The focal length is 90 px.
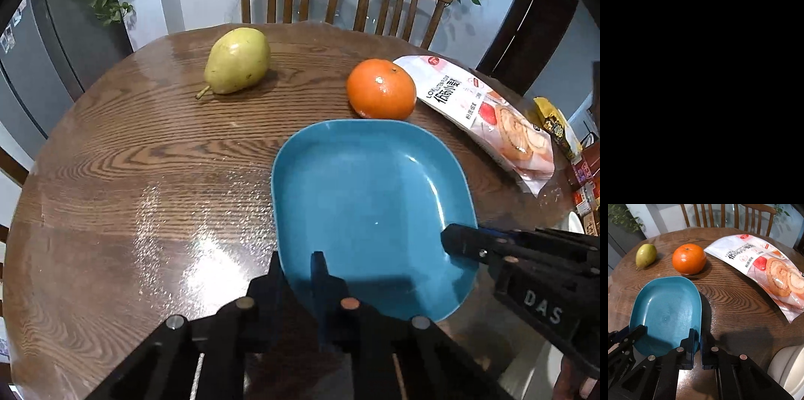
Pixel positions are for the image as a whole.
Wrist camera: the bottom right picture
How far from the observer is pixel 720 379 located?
4.4 cm

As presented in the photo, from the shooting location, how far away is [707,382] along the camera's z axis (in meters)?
0.103

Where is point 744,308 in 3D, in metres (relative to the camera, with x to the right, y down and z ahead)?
(0.063, 0.010, 0.144)

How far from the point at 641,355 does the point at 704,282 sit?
7.21 inches

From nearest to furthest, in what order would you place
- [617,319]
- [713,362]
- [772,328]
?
1. [713,362]
2. [772,328]
3. [617,319]

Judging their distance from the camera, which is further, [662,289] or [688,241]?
[688,241]

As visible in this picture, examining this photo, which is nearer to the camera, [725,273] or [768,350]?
[768,350]

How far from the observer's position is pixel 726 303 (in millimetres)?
149

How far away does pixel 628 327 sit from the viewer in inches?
4.39

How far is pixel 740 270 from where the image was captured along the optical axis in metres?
0.148

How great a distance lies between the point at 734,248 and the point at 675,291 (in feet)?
0.496

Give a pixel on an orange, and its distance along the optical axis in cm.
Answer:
(689, 259), 13.7 cm

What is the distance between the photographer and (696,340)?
0.359 feet

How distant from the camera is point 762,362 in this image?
107mm

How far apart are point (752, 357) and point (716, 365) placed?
88 mm

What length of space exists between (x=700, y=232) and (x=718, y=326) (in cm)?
28.4

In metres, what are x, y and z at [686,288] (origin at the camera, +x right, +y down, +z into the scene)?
(-0.031, -0.022, 0.148)

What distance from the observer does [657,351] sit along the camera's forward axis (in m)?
0.116
